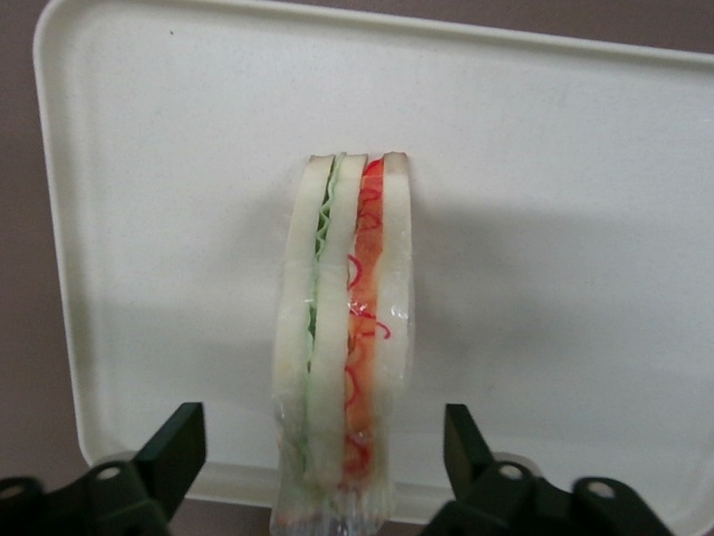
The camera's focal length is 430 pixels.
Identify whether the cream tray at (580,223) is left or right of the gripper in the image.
Right, as far as I can tell.
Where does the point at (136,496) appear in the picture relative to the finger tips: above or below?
The point at (136,496) appears below the finger tips in the picture.
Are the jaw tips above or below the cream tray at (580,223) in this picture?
In the picture, the jaw tips are below the cream tray at (580,223).
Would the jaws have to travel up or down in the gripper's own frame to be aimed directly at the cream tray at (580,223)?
It's up in the gripper's frame.
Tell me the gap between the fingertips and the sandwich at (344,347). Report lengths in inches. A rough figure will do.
About 1in straight-line.
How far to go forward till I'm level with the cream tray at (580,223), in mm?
About 58mm.
